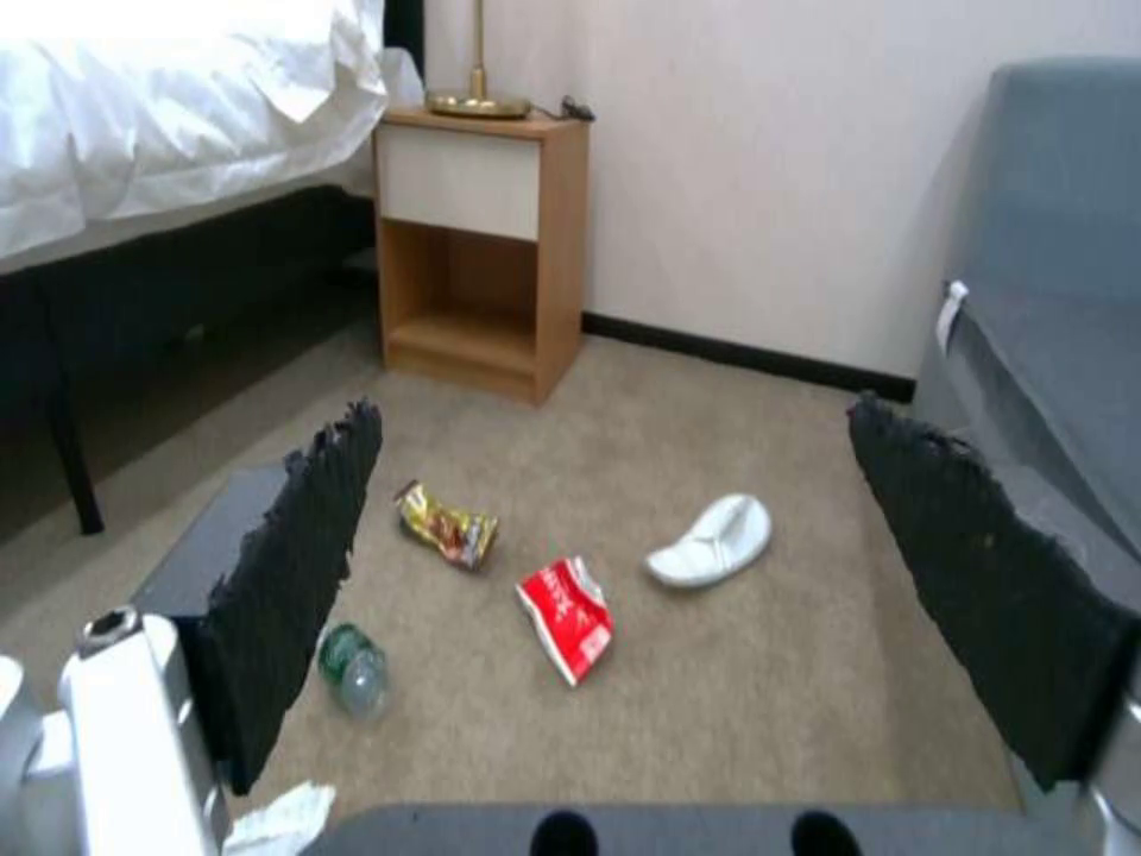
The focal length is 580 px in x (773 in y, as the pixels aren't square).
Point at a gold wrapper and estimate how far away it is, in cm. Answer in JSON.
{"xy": [448, 522], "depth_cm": 92.2}
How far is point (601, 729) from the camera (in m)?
0.69
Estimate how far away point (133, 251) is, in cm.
84.6
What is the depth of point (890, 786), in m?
0.66
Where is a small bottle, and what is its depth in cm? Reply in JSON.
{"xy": [354, 668], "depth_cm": 66.0}
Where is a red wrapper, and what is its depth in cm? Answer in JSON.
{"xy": [568, 615], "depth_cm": 78.9}
